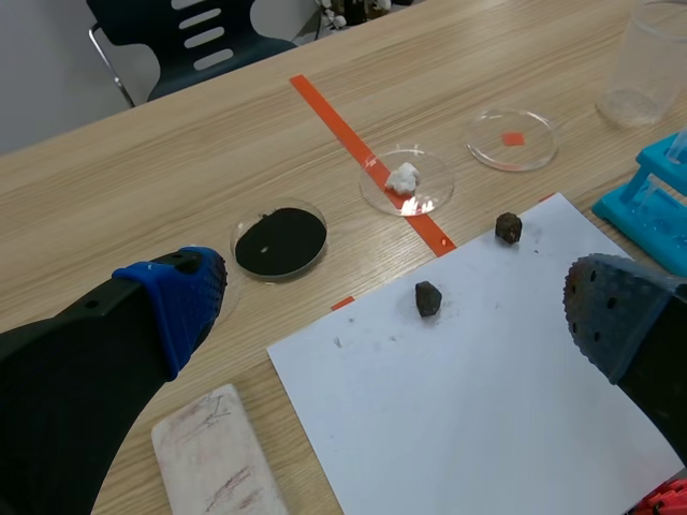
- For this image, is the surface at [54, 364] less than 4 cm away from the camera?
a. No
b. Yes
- a. No
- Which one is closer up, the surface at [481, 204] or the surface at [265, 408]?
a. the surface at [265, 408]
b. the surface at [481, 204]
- a. the surface at [265, 408]
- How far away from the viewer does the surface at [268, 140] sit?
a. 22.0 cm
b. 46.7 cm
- b. 46.7 cm
